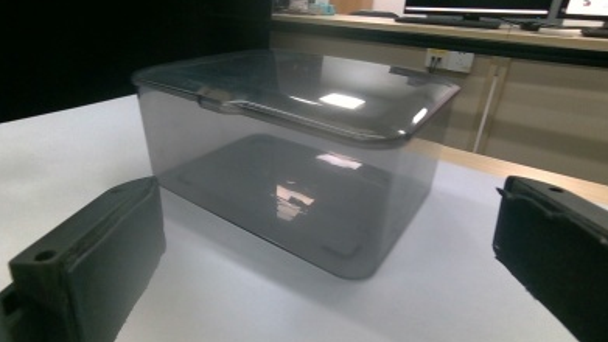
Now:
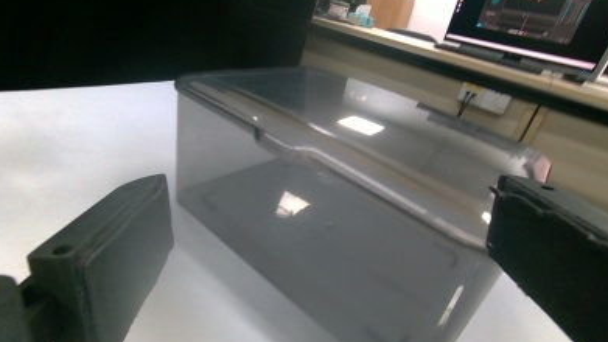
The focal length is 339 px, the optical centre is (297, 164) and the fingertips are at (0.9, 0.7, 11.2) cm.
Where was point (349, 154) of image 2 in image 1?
[279, 101]
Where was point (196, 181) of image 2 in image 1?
[172, 163]
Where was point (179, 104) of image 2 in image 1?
[139, 97]
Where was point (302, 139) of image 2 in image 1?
[238, 96]
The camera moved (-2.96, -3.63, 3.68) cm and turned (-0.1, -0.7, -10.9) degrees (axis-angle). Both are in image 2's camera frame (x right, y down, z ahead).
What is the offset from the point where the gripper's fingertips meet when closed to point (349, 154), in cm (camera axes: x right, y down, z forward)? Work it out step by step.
Same point in image 1: (279, 101)
Lens distortion: small
Corrected for the turn = (279, 101) rotated by (0.1, 0.7, 10.9) degrees = (295, 99)
Shift in y = 99 − 154 = -55 px
Pixels from centre = 99 − 164 = -65 px
Depth = (focal length × move down − pixels from centre × move ahead) / shift = (339 × (-3.63) − (-65) × 3.68) / (-55) = (-1230.57 − (-239.2)) / (-55) = -991.37 / (-55) = 18.0 cm
Right of the camera = (x − centre x) × depth / focal length = (349 − 297) × 18.0 / 339 = 2.8 cm
Down from the camera = (y − centre y) × depth / focal length = (154 − 164) × 18.0 / 339 = -0.5 cm
Offset = (right, down, depth) − fingertips = (2.8, -0.5, 18.0) − (0.9, 0.7, 11.2) = (1.9, -1.2, 6.8) cm
If I closed now, would that point be between the fingertips? no
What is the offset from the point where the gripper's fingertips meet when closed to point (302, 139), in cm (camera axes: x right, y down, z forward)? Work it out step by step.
Same point in image 1: (238, 96)
Lens distortion: small
Corrected for the turn = (238, 96) rotated by (0.1, 0.7, 10.9) degrees = (256, 86)
Shift in y = 86 − 139 = -53 px
Pixels from centre = 86 − 164 = -78 px
Depth = (focal length × move down − pixels from centre × move ahead) / shift = (339 × (-3.63) − (-78) × 3.68) / (-53) = (-1230.57 − (-287.04)) / (-53) = -943.53 / (-53) = 17.8 cm
Right of the camera = (x − centre x) × depth / focal length = (302 − 297) × 17.8 / 339 = 0.3 cm
Down from the camera = (y − centre y) × depth / focal length = (139 − 164) × 17.8 / 339 = -1.3 cm
Offset = (right, down, depth) − fingertips = (0.3, -1.3, 17.8) − (0.9, 0.7, 11.2) = (-0.6, -2.0, 6.6) cm
If I closed now, would that point be between the fingertips? no
